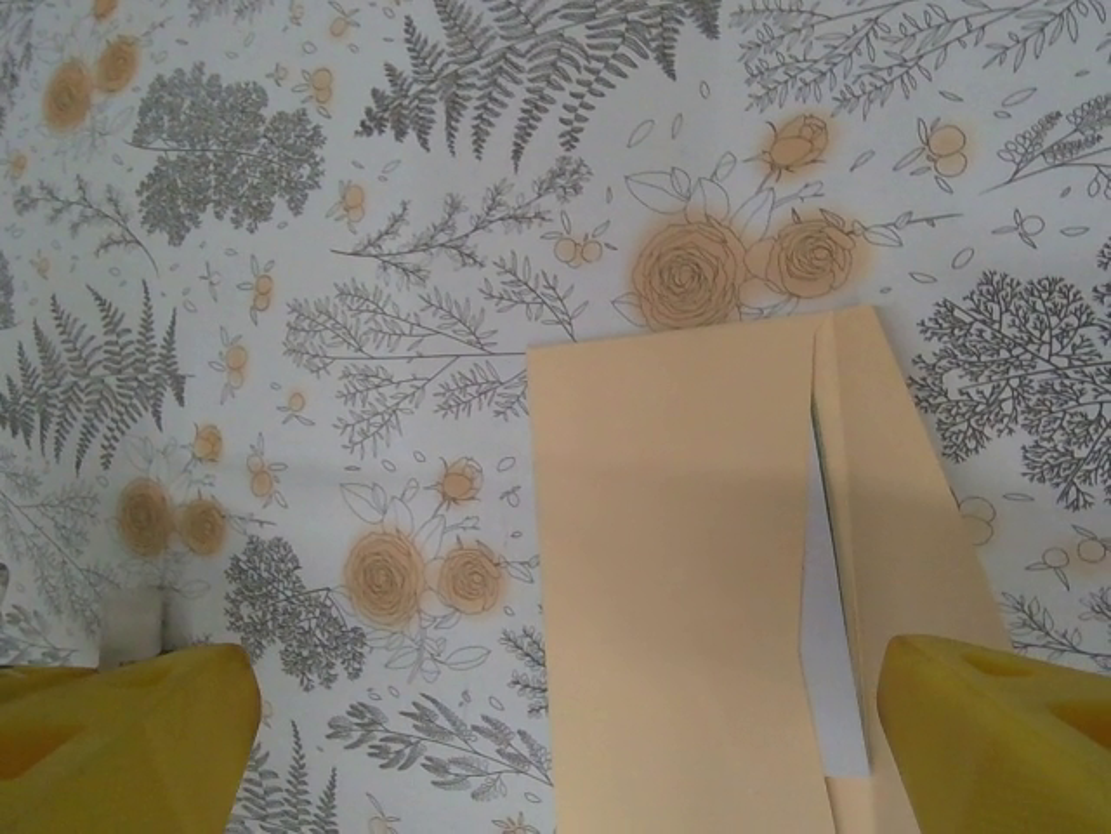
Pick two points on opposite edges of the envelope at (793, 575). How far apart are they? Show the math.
True size ~ 14.4 cm
Edges: (543, 592), (977, 564)
Size in the image = sqrt((977 - 543)**2 + (592 - 564)**2) = 435 px
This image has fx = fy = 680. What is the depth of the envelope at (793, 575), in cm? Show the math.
Depth = focal length * true size / size in the image = 680 * 14.4 / 435 = 22.5 cm
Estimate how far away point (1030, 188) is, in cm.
20.3
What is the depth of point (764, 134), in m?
0.232
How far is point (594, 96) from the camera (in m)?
0.256
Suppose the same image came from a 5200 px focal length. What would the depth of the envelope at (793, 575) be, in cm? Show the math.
Depth = focal length * true size / size in the image = 5200 * 14.4 / 435 = 172.1 cm
